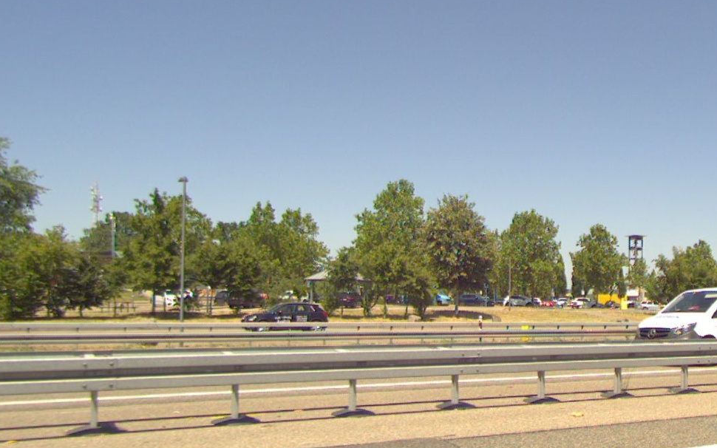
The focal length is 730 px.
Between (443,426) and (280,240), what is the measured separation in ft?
215

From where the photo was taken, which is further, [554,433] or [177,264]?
[177,264]

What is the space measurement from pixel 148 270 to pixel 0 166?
37380mm

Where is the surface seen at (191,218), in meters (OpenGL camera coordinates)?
(-13.14, 0.31, -62.51)

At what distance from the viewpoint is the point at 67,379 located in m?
7.16

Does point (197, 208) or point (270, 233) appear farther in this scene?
point (270, 233)

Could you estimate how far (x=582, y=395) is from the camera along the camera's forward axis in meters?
9.27

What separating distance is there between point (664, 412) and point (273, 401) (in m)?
4.59

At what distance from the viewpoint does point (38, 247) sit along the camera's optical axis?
4028 centimetres

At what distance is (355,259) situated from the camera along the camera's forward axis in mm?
46055

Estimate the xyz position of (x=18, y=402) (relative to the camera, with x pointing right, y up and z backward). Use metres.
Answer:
(-3.85, -2.00, -9.06)

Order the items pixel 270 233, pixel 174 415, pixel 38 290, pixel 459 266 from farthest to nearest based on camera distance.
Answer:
pixel 270 233 > pixel 459 266 > pixel 38 290 > pixel 174 415

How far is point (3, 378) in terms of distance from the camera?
6994mm

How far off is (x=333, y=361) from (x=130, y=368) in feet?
6.67

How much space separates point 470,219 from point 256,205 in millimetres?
28939

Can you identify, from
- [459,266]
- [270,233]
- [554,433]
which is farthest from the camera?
[270,233]

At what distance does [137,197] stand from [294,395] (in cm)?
3647

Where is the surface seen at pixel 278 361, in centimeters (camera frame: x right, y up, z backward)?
(-83, -140, -789)

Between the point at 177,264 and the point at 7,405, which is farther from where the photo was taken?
the point at 177,264

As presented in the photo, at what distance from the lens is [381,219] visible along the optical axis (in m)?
72.1

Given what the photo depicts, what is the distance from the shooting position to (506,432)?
22.4 ft

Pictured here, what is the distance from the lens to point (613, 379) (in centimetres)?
1116

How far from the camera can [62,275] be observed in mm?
41873
